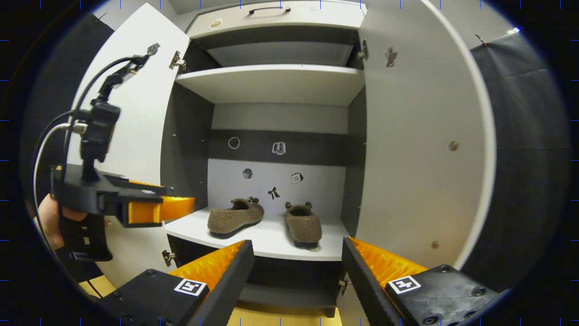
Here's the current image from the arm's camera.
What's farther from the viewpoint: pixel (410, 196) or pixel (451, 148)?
pixel (410, 196)
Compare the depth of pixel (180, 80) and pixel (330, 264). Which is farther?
pixel (330, 264)
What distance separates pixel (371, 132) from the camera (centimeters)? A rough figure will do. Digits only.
32
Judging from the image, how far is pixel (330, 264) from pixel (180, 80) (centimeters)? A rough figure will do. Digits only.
83
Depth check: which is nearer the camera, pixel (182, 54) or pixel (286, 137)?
pixel (182, 54)
